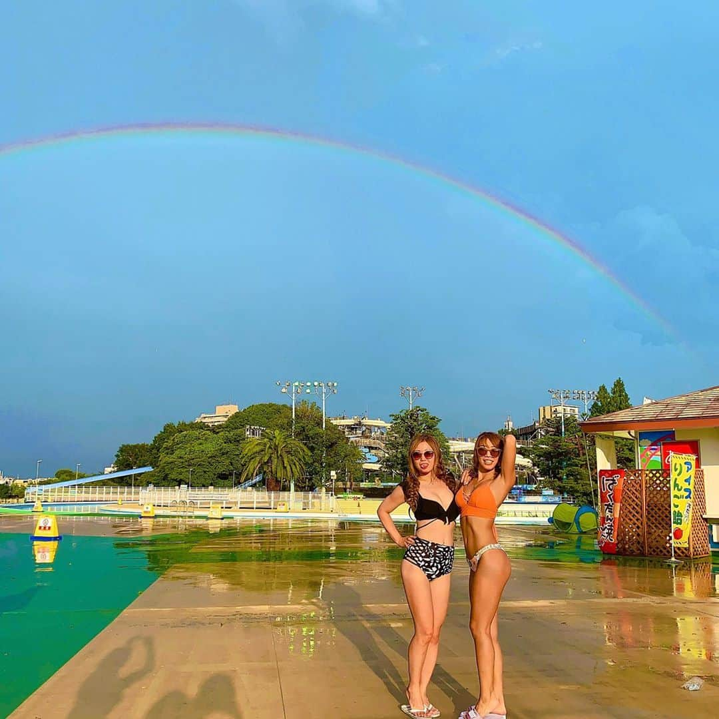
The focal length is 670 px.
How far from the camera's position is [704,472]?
16.0m

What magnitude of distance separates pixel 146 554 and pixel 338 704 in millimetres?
10794

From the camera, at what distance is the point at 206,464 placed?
68812 mm

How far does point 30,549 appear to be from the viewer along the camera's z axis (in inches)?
588

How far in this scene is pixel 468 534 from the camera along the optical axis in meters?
4.29

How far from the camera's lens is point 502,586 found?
13.6 feet

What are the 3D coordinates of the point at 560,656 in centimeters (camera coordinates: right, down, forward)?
(171, 254, 571)

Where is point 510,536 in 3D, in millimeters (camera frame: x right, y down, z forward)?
(4547, 5350, 20188)

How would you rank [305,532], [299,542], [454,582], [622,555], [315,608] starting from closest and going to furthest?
[315,608]
[454,582]
[622,555]
[299,542]
[305,532]

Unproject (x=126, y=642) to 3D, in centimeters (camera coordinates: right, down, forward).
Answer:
(-215, 261, 618)

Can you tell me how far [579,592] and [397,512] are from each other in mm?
29419

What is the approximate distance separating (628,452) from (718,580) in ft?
111

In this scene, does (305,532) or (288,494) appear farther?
(288,494)

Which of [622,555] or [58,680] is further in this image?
[622,555]

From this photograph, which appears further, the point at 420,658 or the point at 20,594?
the point at 20,594

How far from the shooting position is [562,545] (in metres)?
17.3

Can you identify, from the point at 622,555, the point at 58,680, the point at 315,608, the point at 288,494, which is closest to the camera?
the point at 58,680

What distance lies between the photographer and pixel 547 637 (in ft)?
21.3

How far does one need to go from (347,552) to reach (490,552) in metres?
11.0

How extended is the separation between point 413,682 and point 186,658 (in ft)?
7.58

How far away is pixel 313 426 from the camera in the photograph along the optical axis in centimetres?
5947

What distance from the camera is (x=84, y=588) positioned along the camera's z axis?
945 cm

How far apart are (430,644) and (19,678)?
319 cm
